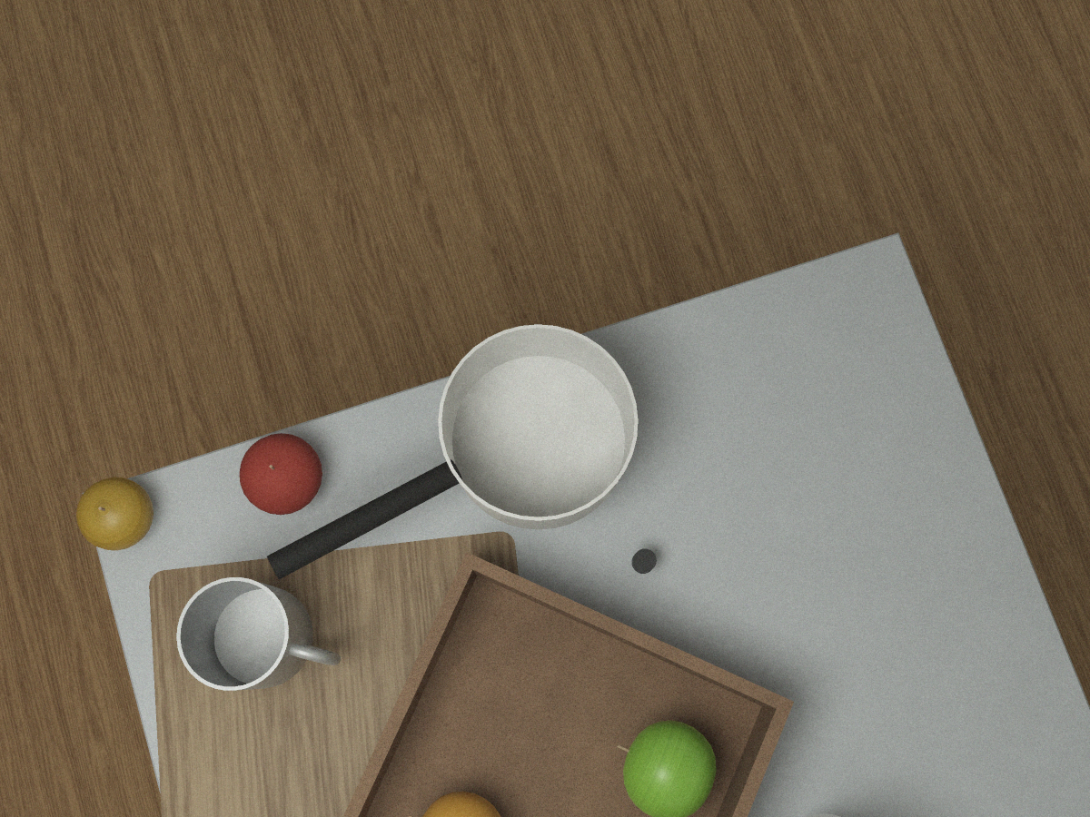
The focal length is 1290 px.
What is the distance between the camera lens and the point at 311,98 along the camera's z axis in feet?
6.810

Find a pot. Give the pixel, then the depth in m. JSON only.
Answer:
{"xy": [512, 439], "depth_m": 1.182}

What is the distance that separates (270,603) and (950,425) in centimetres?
64.2

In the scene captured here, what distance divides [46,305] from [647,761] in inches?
53.56

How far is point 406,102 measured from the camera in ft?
6.806

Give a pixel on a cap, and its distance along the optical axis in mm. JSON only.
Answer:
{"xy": [644, 561], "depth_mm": 1141}

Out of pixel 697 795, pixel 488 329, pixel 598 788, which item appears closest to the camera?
pixel 697 795

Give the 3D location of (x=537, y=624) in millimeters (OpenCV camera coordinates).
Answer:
(-7, 193, 1149)

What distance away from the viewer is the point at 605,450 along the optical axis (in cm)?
118.0

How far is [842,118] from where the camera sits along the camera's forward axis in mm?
2069

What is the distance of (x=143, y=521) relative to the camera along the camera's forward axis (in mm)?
1130

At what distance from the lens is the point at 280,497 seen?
111.6 centimetres

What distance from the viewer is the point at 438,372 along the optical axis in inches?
78.15

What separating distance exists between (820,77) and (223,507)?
133.0 centimetres

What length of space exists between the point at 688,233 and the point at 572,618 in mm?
1027

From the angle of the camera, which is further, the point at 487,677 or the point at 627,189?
the point at 627,189

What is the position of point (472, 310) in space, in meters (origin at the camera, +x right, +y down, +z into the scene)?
(-0.113, -0.154, 2.005)

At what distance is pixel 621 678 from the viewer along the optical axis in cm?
114.0
